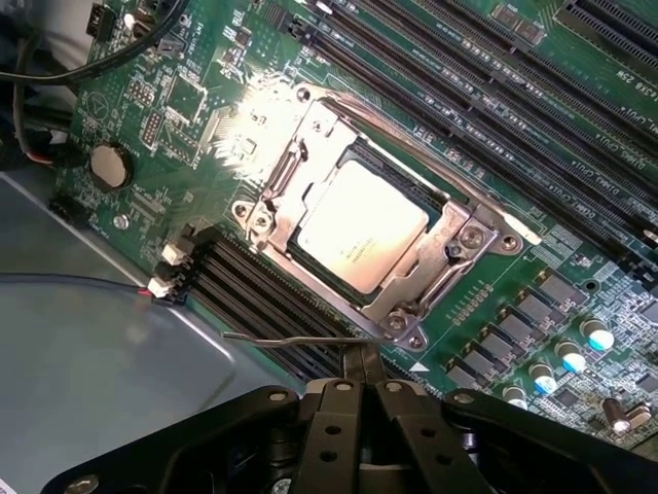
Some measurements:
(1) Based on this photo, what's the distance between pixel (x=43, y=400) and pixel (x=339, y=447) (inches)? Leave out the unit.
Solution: 4.7
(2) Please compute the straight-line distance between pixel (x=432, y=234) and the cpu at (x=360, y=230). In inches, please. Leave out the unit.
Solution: 1.1
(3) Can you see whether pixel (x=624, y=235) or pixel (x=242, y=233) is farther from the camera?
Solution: pixel (x=242, y=233)
